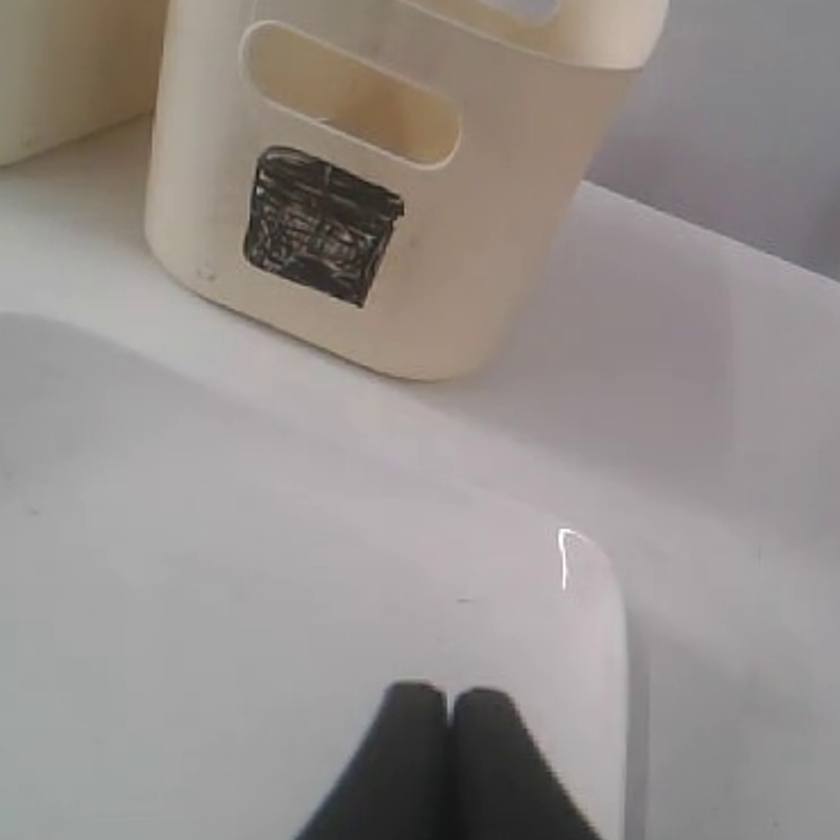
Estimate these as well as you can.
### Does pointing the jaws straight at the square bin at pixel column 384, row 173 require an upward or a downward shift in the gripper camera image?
Up.

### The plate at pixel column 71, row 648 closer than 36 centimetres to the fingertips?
Yes.

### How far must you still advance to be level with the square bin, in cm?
About 31.6 centimetres.

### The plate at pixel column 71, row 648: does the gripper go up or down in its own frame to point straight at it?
Down.

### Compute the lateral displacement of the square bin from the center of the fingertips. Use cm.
2.0 centimetres left.

